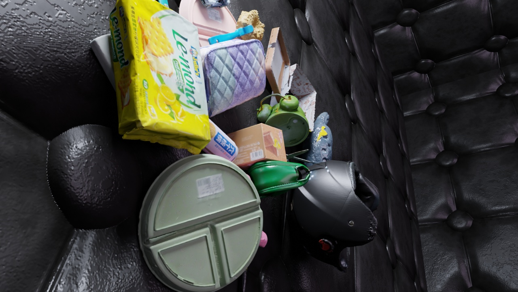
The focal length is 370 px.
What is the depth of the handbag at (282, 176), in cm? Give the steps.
Edges: (251, 180), (309, 171)
Actual span ~ 12.9 cm
Span in pixels = sqrt((309 - 251)**2 + (180 - 171)**2) = 59 px
Depth = focal length * actual span / span in pixels = 370 * 12.9 / 59 = 80.9 cm
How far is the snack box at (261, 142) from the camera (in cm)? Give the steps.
Edges: (232, 161), (285, 152)
Actual span ~ 11.8 cm
Span in pixels = sqrt((285 - 232)**2 + (161 - 152)**2) = 54 px
Depth = focal length * actual span / span in pixels = 370 * 11.8 / 54 = 80.9 cm
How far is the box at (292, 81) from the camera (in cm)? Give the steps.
Edges: (267, 44), (313, 125)
Actual span ~ 25.8 cm
Span in pixels = sqrt((313 - 267)**2 + (125 - 44)**2) = 93 px
Depth = focal length * actual span / span in pixels = 370 * 25.8 / 93 = 102.6 cm
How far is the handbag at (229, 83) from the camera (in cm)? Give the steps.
Edges: (233, 39), (233, 108)
Actual span ~ 14.1 cm
Span in pixels = 108 - 39 = 69 px
Depth = focal length * actual span / span in pixels = 370 * 14.1 / 69 = 75.6 cm
